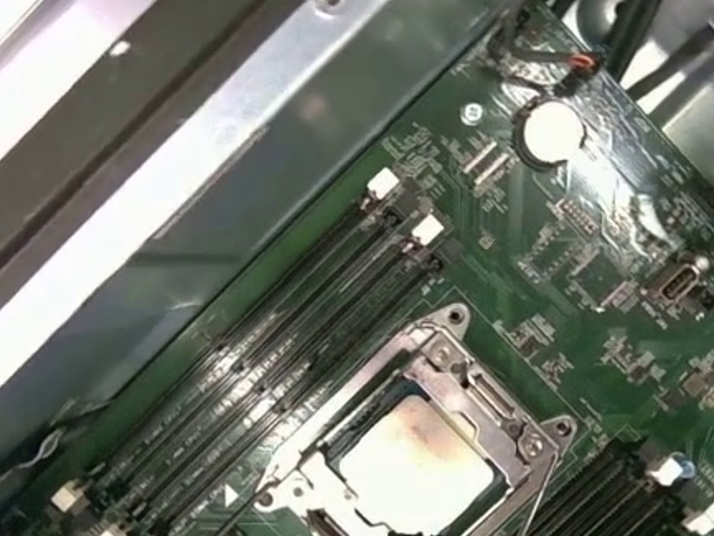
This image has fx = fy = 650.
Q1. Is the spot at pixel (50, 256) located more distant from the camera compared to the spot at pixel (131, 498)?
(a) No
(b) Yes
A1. (a)

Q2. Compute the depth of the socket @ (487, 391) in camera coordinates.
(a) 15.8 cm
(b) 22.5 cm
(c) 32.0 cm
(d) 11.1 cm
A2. (b)

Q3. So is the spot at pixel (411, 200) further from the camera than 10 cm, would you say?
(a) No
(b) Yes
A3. (b)

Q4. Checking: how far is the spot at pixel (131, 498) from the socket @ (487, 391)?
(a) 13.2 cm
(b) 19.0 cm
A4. (a)

